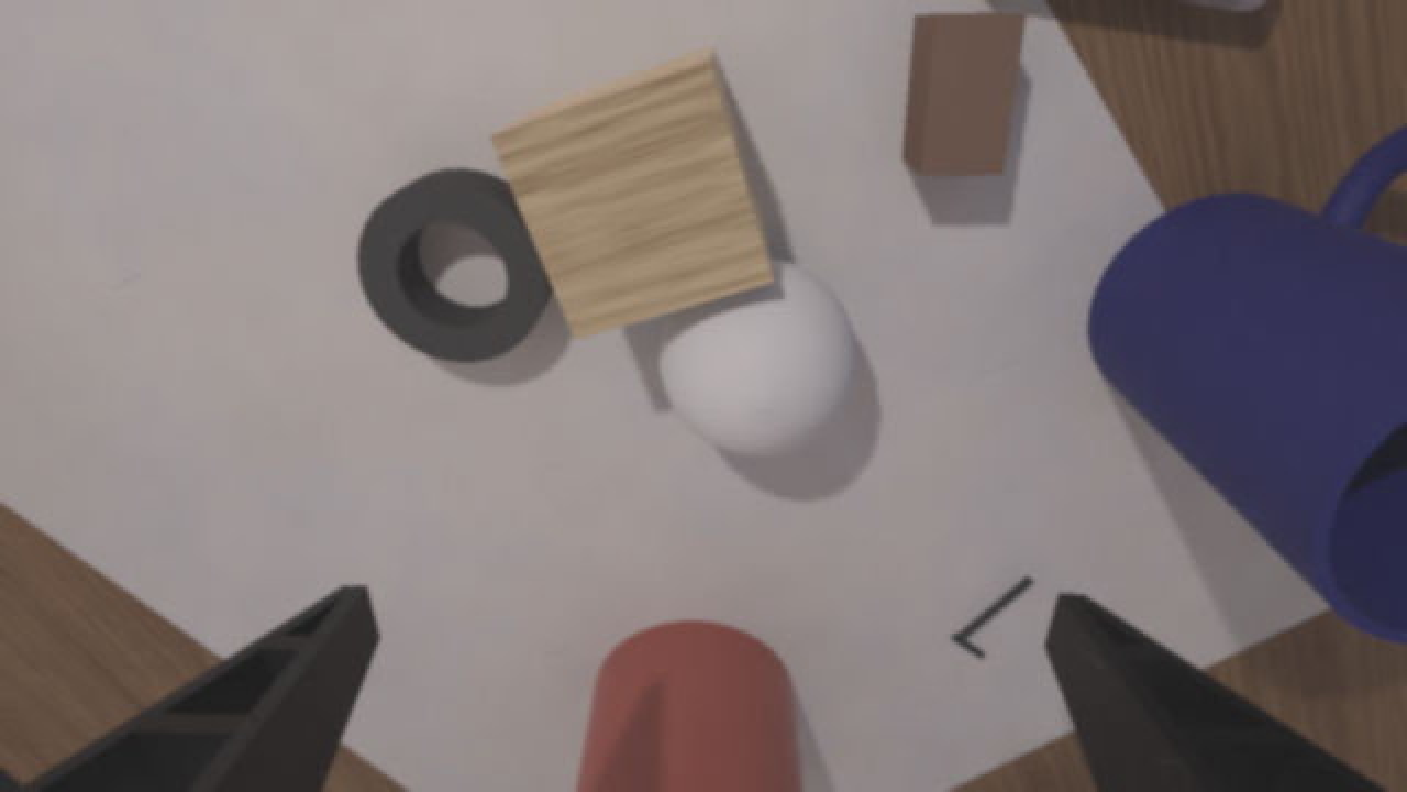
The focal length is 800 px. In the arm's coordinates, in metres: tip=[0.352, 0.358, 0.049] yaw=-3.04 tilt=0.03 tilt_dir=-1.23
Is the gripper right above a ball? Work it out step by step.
Ball: pixel (761, 364)
Where the gripper would land: (715, 377)
Error right in the image ≈ 0.011 m
Error up in the image ≈ 0.004 m
Image right, in the arm's axes = (cos(yaw), sin(yaw)) = (cos(-3.04), sin(-3.04)) = (-0.995, -0.101)
Image up, in the arm's axes = (-sin(yaw), cos(yaw)) = (0.101, -0.995)
Move = error right × image right + error up × image up = 0.011 × (-0.995, -0.101) + 0.004 × (0.101, -0.995) = (-0.011, -0.005) m
Target = tip + move = (0.352, 0.358) + (-0.011, -0.005) = (0.341, 0.353) m
Distance to move = √((-0.011)² + (-0.005)²) = 0.012 m
Lined up (within 0.02 m)? 0.012 < 0.02, so yes
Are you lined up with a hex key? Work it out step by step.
Hex key: pixel (988, 617)
Where the gripper would land: (715, 377)
Error right in the image ≈ 0.104 m
Error up in the image ≈ -0.124 m
Image right, in the arm's axes = (cos(yaw), sin(yaw)) = (cos(-3.04), sin(-3.04)) = (-0.995, -0.101)
Image up, in the arm's axes = (-sin(yaw), cos(yaw)) = (0.101, -0.995)
Move = error right × image right + error up × image up = 0.104 × (-0.995, -0.101) + (-0.124) × (0.101, -0.995) = (-0.116, 0.113) m
Target = tip + move = (0.352, 0.358) + (-0.116, 0.113) = (0.236, 0.471) m
Distance to move = √((-0.116)² + 0.113²) = 0.162 m
Lined up (within 0.02 m)? 0.162 ≥ 0.02, so no
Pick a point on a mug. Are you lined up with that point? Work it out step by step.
Mug: pixel (1280, 372)
Where the gripper would land: (715, 377)
Error right in the image ≈ 0.121 m
Error up in the image ≈ 0.016 m
Image right, in the arm's axes = (cos(yaw), sin(yaw)) = (cos(-3.04), sin(-3.04)) = (-0.995, -0.101)
Image up, in the arm's axes = (-sin(yaw), cos(yaw)) = (0.101, -0.995)
Move = error right × image right + error up × image up = 0.121 × (-0.995, -0.101) + 0.016 × (0.101, -0.995) = (-0.119, -0.028) m
Target = tip + move = (0.352, 0.358) + (-0.119, -0.028) = (0.233, 0.330) m
Distance to move = √((-0.119)² + (-0.028)²) = 0.122 m
Lined up (within 0.02 m)? 0.122 ≥ 0.02, so no
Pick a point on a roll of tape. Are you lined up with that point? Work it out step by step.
Roll of tape: pixel (414, 291)
Where the gripper would land: (715, 377)
Error right in the image ≈ -0.092 m
Error up in the image ≈ 0.008 m
Image right, in the arm's axes = (cos(yaw), sin(yaw)) = (cos(-3.04), sin(-3.04)) = (-0.995, -0.101)
Image up, in the arm's axes = (-sin(yaw), cos(yaw)) = (0.101, -0.995)
Move = error right × image right + error up × image up = -0.092 × (-0.995, -0.101) + 0.008 × (0.101, -0.995) = (0.092, 0.001) m
Target = tip + move = (0.352, 0.358) + (0.092, 0.001) = (0.444, 0.359) m
Distance to move = √(0.092² + 0.001²) = 0.092 m
Lined up (within 0.02 m)? 0.092 ≥ 0.02, so no
